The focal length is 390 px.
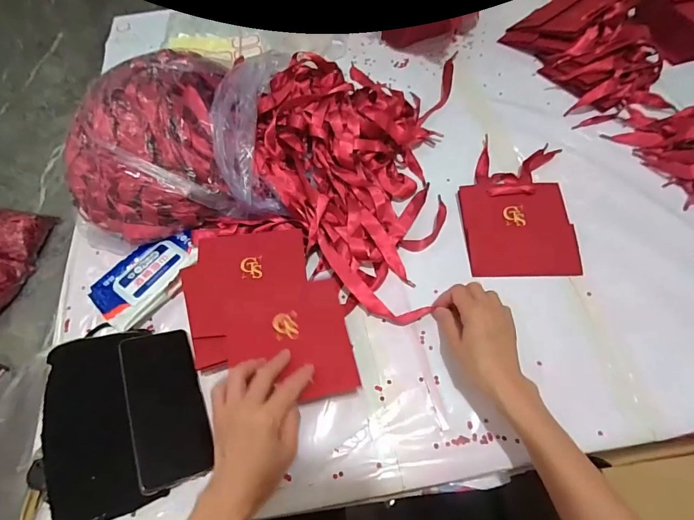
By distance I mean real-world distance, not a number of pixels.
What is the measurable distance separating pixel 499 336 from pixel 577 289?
166 mm

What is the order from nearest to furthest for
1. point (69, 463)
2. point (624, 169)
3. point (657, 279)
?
point (69, 463)
point (657, 279)
point (624, 169)

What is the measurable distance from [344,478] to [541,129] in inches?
23.57

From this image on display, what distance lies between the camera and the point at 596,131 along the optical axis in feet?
2.136

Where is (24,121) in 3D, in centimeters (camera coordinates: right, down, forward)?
(-144.0, -62.0, 165.1)

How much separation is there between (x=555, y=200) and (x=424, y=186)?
0.588 ft

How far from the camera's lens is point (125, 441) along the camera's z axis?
404mm

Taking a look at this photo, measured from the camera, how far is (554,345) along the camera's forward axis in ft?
1.580

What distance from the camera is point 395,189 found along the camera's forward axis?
58.5 cm

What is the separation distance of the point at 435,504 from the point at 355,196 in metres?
0.451

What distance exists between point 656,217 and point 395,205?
1.148 ft

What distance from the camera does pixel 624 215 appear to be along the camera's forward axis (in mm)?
561

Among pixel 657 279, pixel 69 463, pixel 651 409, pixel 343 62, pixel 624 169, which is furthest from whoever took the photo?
pixel 343 62

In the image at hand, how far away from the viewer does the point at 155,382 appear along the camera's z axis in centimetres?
45.2

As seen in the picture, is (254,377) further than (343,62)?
No

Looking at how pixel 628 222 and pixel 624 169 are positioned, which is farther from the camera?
pixel 624 169

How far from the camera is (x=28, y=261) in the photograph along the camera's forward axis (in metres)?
1.374

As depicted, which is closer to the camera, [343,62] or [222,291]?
[222,291]

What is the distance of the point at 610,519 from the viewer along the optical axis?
32.9 cm

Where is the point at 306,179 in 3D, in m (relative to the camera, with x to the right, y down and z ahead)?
(-0.060, -0.116, 0.563)

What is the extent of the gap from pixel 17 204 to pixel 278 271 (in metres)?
1.736

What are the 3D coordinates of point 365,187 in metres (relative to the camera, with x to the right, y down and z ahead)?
(0.025, -0.101, 0.546)

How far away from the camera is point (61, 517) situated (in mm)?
370
